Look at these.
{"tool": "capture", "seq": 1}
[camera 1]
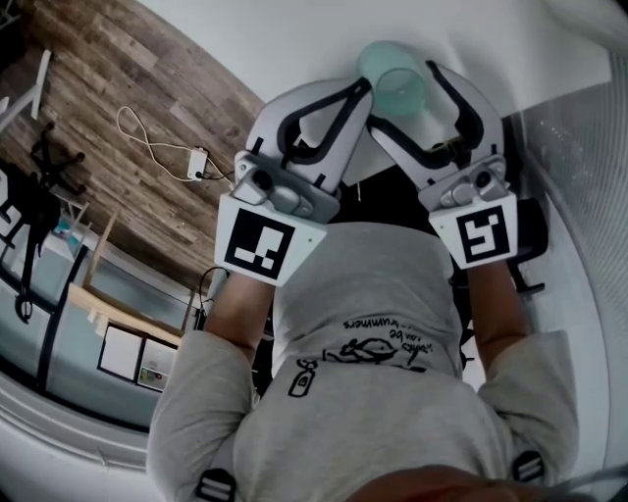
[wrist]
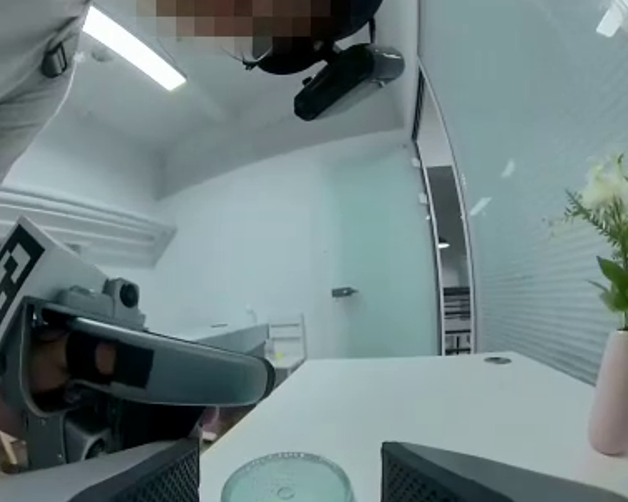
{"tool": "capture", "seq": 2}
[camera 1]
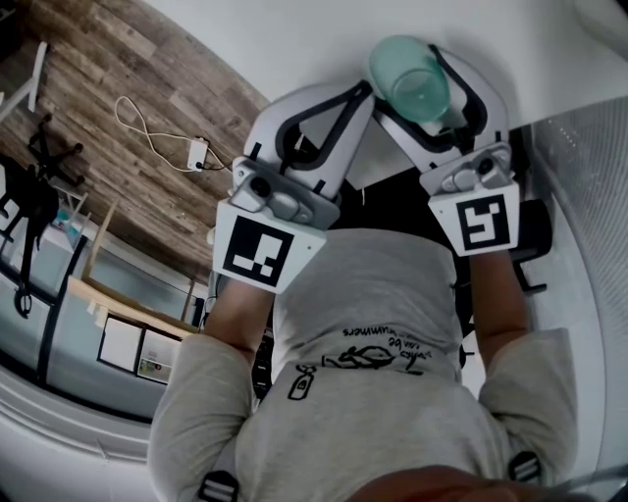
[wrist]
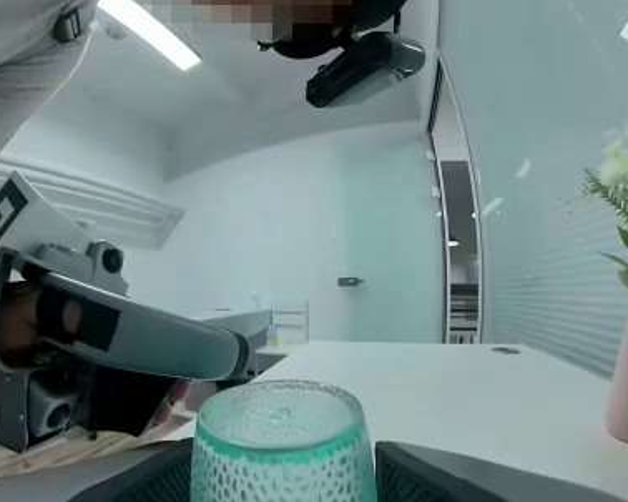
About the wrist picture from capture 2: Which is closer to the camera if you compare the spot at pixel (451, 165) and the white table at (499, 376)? The white table at (499, 376), by the look of it.
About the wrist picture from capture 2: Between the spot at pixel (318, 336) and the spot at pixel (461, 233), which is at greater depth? The spot at pixel (461, 233) sits farther back.
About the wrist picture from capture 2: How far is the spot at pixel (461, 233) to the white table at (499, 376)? About 3.86 m, straight-line.
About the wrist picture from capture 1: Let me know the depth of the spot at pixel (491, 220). 0.95 m or so.
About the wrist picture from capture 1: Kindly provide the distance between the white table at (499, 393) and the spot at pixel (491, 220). I'd say 0.81 m.
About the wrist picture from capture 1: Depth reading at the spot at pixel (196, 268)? I'd estimate 2.72 m.
